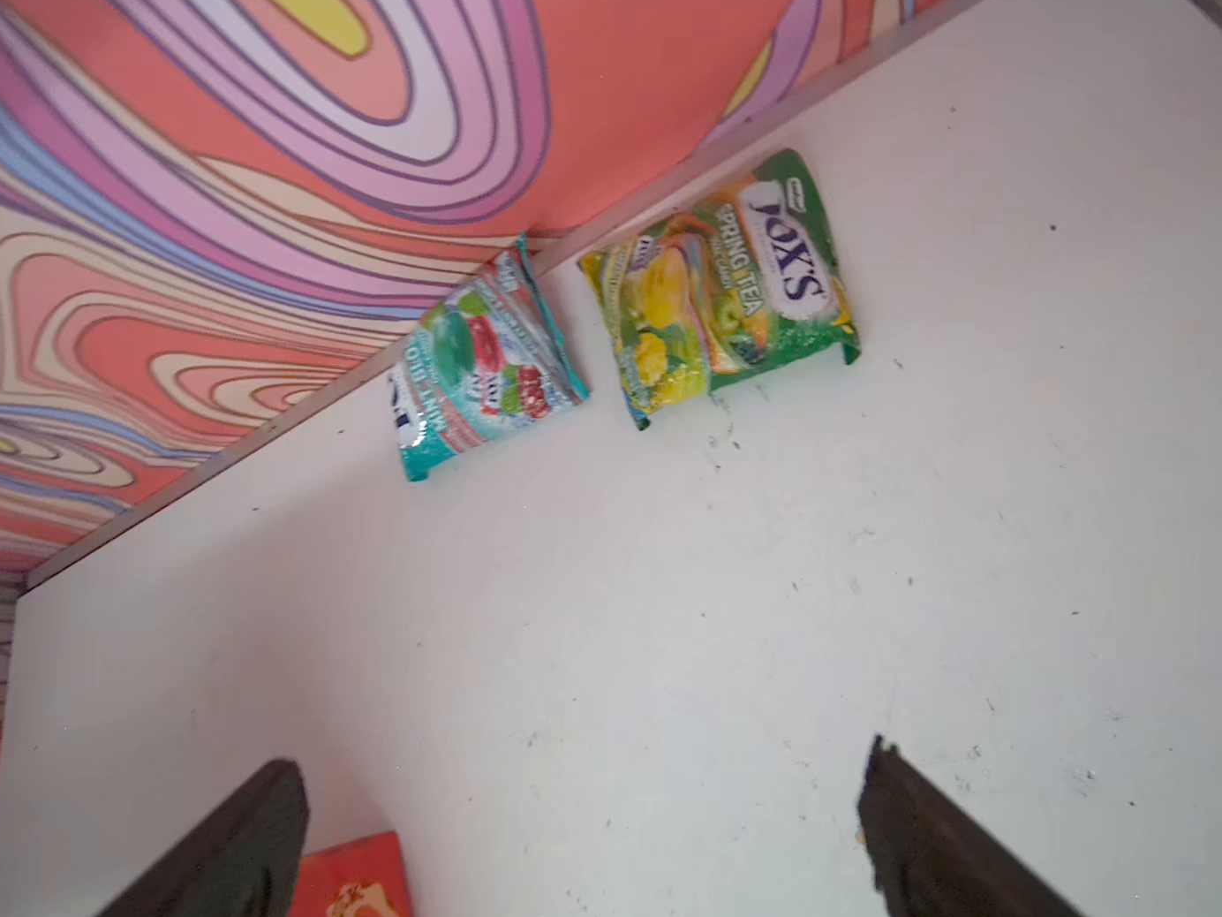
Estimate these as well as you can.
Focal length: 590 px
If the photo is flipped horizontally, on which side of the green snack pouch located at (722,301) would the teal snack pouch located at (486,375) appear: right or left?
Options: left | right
right
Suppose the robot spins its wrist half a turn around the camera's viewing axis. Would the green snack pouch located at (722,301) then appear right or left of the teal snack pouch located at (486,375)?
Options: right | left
left
